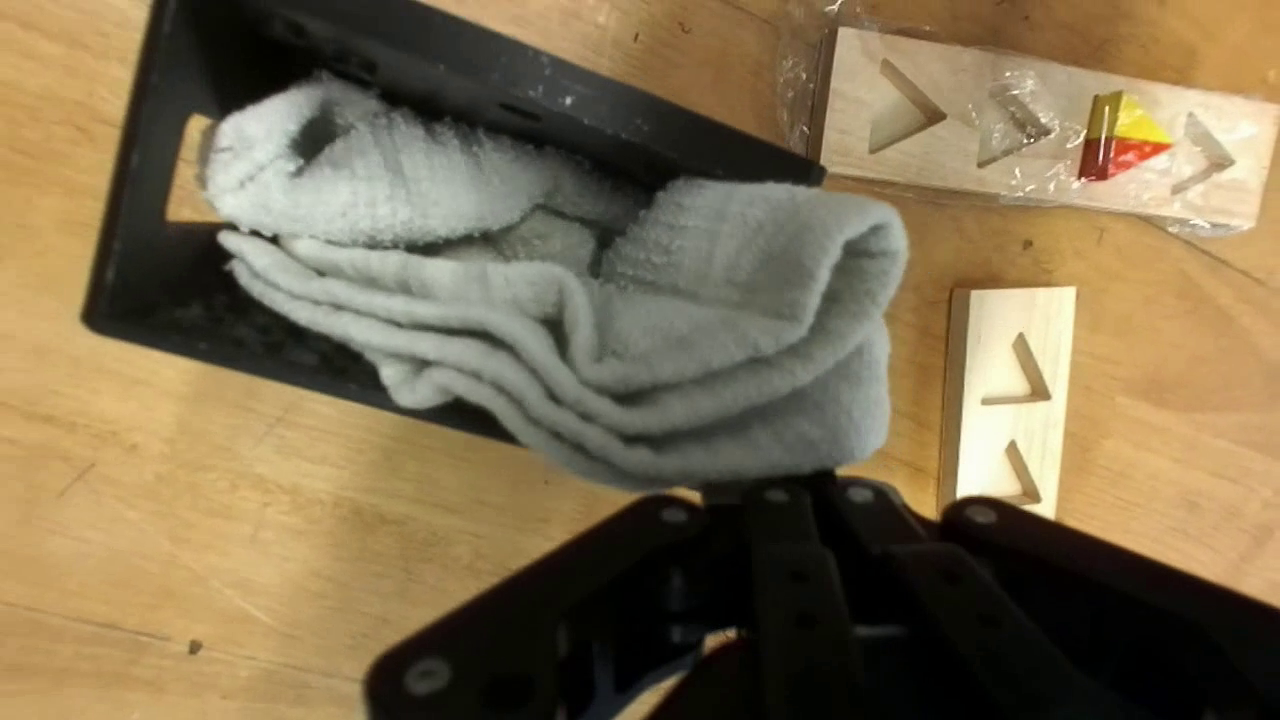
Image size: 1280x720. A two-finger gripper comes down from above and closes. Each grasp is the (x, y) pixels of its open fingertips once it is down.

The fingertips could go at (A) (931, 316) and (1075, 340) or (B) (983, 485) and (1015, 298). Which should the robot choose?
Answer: A

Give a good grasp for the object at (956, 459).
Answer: [[925, 399], [1070, 391]]

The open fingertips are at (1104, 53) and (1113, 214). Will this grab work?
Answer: Yes

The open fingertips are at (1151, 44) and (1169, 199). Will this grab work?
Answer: No

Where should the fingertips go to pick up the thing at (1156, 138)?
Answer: [[1102, 44], [1124, 222]]

